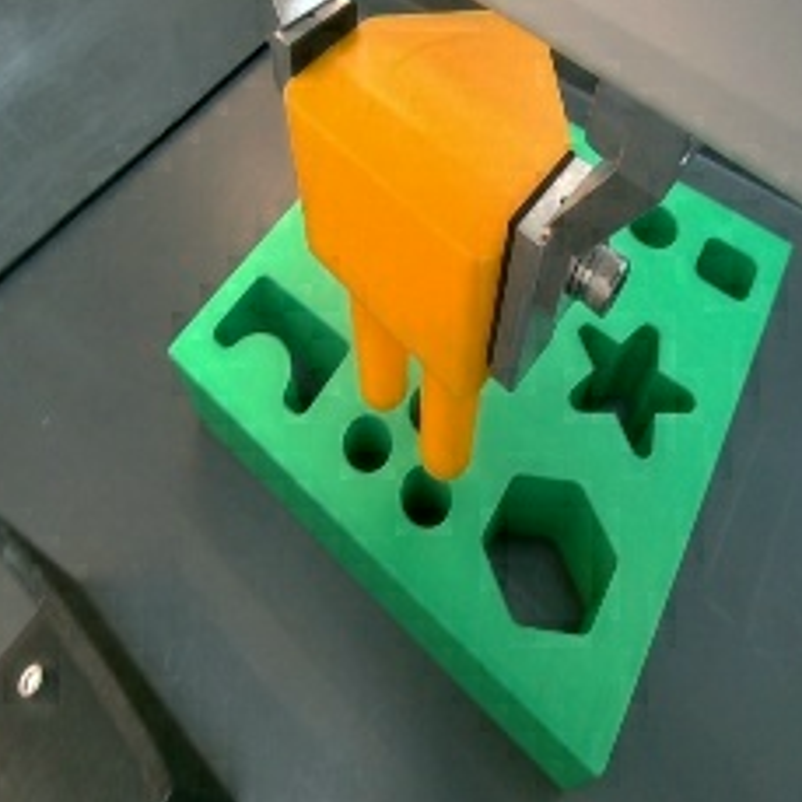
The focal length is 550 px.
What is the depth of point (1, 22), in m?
0.356
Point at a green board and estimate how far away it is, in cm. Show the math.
Position in the image: (541, 579)
Opposite edges: (357, 581), (726, 212)
Apparent size = sqrt((726 - 357)**2 + (581 - 212)**2) = 522 px
True size ~ 24.2 cm
Distance from the camera = focal length * true size / apparent size = 550 * 24.2 / 522 = 25.5 cm
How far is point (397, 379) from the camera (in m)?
0.191
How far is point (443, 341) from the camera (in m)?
0.132
